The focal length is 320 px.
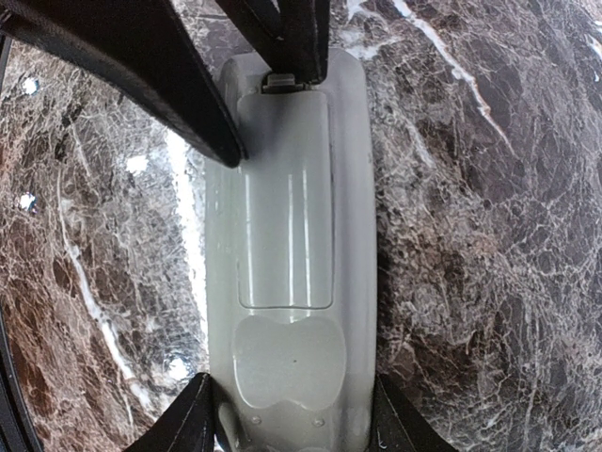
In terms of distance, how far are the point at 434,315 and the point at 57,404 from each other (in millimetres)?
166

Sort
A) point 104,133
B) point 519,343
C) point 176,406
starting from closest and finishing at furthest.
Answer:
1. point 176,406
2. point 519,343
3. point 104,133

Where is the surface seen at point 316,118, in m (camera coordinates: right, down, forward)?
(0.006, -0.028, 0.079)

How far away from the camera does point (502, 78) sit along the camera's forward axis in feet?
0.328

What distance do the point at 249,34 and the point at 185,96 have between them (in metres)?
0.043

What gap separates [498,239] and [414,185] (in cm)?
3.6

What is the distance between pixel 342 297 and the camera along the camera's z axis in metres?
0.079

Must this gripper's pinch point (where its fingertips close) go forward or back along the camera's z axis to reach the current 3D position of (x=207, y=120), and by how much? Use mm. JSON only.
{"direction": "back", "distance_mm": 38}

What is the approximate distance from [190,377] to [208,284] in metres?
0.042

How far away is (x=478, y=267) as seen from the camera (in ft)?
0.315

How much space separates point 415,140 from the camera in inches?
4.01

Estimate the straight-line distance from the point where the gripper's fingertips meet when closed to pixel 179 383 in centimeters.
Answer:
4.3

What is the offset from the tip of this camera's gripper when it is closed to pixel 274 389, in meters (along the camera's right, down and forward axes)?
(-0.005, -0.009, -0.016)

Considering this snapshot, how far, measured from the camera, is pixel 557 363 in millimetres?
89

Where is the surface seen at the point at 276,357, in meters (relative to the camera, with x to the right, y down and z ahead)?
(-0.004, 0.033, 0.078)

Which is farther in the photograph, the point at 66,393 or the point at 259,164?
the point at 66,393

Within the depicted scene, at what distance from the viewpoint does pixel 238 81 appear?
85mm

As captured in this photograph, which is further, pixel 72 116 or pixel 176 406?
pixel 72 116

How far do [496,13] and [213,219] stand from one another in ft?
0.482

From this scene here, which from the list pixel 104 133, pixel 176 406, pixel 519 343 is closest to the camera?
pixel 176 406

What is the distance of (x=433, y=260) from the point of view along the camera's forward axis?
0.322 ft

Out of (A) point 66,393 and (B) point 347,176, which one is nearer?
(B) point 347,176

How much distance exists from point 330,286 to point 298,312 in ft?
0.033

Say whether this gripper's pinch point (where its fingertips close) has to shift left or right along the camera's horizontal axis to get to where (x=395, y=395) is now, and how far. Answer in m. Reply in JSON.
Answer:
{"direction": "right", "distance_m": 0.028}

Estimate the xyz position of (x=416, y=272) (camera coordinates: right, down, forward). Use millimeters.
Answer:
(40, 15, 98)

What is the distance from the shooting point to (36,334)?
0.112 metres

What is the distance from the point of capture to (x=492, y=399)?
91mm
